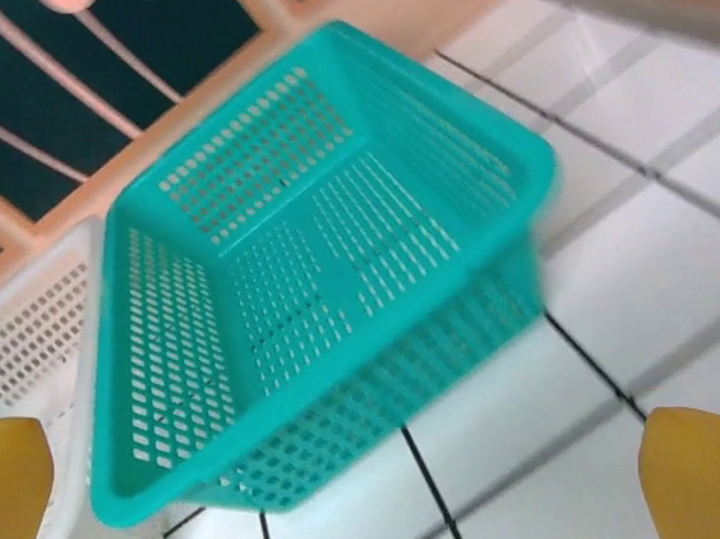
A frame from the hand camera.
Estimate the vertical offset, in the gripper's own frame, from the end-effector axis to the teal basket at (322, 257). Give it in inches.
Down 6.3 inches.
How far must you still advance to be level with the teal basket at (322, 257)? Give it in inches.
Approx. 13.6 inches.
